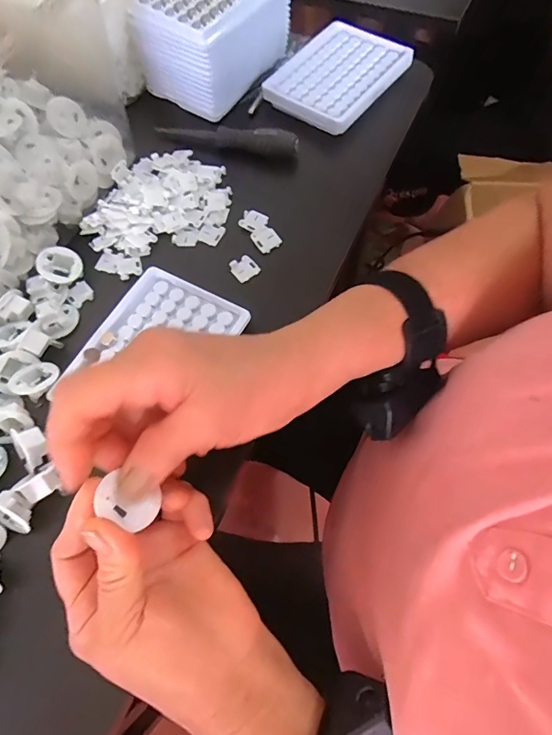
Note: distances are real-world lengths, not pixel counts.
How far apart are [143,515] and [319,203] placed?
337 mm

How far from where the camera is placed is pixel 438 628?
7.33 inches

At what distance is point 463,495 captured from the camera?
0.659 feet

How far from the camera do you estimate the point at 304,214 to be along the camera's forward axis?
0.433 metres

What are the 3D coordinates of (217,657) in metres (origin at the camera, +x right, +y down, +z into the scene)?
(-0.029, 0.144, 0.203)

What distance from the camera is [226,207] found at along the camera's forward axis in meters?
0.369

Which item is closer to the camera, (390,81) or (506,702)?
(506,702)

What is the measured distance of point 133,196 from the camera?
0.361 metres

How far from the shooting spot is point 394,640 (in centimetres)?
20.2

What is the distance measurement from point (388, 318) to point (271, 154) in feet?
0.792

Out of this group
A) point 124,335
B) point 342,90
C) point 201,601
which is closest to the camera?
point 201,601

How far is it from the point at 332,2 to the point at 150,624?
0.648 m

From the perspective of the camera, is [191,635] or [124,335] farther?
[124,335]

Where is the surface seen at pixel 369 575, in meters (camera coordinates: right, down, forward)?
(0.057, 0.127, 0.249)

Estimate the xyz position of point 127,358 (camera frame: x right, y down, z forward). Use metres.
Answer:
(-0.067, -0.004, 0.183)

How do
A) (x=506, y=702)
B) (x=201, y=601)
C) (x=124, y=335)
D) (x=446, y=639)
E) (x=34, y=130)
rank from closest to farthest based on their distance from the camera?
(x=506, y=702), (x=446, y=639), (x=201, y=601), (x=124, y=335), (x=34, y=130)

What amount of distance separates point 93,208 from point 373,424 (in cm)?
31.1

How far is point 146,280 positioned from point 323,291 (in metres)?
0.222

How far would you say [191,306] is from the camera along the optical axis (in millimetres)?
321

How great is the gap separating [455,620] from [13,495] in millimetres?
260

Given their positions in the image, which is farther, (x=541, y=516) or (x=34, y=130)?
(x=34, y=130)

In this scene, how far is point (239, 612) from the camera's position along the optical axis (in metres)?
0.223

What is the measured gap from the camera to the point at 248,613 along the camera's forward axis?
227 millimetres
